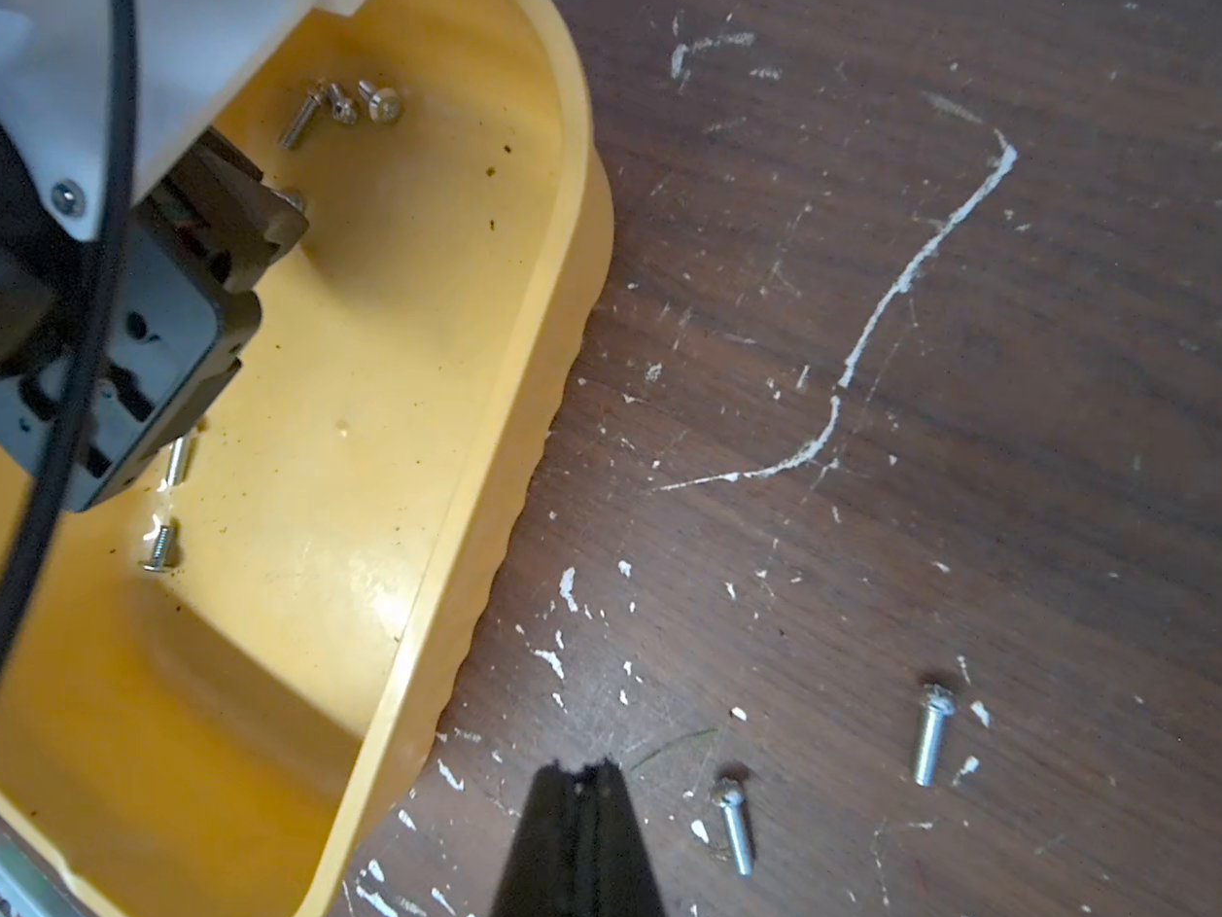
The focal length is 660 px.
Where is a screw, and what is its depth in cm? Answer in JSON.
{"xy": [935, 706], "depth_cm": 16.6}
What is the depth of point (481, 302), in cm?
20.7
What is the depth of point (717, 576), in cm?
18.7
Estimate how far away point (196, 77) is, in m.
0.106
